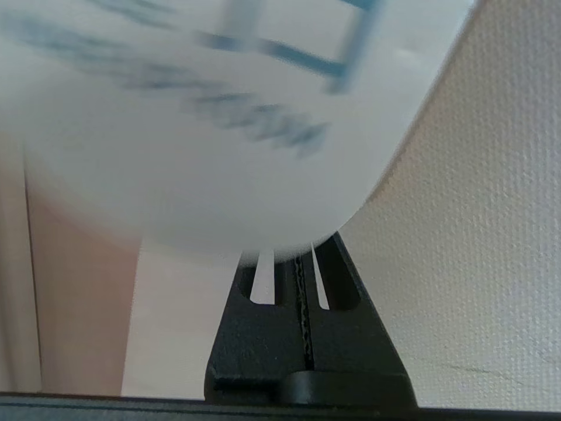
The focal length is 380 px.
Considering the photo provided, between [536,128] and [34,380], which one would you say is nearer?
[536,128]

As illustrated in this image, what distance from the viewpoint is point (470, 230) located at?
0.385 feet

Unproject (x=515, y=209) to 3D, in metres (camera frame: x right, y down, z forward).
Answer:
(0.065, 0.000, 0.110)

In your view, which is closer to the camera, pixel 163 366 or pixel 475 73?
pixel 475 73

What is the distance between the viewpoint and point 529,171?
0.10 m

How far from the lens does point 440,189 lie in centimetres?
11.7

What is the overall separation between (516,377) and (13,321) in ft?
2.35

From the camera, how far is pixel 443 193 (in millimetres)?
117

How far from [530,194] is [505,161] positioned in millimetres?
12

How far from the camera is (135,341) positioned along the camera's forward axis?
0.28m

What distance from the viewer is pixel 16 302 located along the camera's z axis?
58.5 centimetres

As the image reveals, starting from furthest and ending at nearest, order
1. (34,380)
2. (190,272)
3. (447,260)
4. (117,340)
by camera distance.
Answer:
(34,380) → (117,340) → (190,272) → (447,260)

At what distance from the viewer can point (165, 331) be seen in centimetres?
24.4

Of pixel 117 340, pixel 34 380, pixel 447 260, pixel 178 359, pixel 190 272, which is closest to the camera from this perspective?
pixel 447 260

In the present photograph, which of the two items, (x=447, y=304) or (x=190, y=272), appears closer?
(x=447, y=304)

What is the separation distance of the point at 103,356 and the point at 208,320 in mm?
386

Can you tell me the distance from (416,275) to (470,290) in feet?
0.05

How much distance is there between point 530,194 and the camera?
10.7 cm

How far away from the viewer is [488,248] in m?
0.12

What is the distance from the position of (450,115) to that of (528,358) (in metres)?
0.08

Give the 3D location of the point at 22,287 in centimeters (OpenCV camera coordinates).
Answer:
(-43.2, 12.9, 59.2)

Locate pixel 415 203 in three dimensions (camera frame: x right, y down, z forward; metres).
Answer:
(0.042, -0.002, 0.122)
